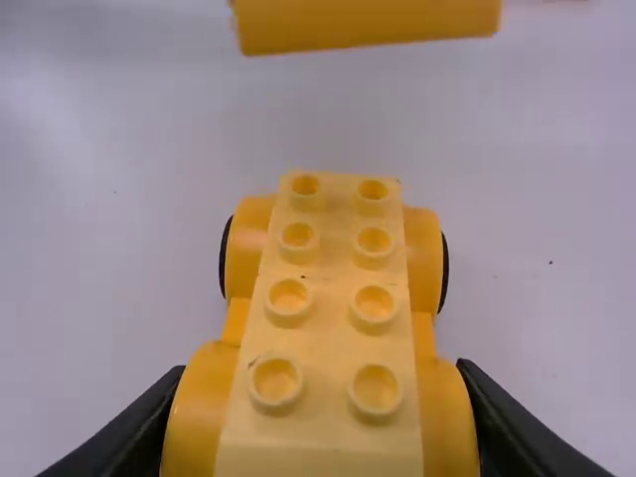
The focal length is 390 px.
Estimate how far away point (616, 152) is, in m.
0.185
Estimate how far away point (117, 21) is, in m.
0.279
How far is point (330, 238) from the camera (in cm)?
8.6
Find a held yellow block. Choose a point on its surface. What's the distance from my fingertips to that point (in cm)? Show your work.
Where the fingertips would meet: pixel (322, 386), depth ≈ 9.5 cm
Held yellow block: pixel (367, 21), depth ≈ 4.6 cm
Forward = object depth - fingertip depth = 4.6 - 9.5 = -4.9 cm
Right of the fingertips ≈ 0.5 cm
Down from the fingertips ≈ -6.1 cm
Distance = √(forward² + right² + down²) = √((-4.9)² + 0.5² + (-6.1)²) = 7.8 cm
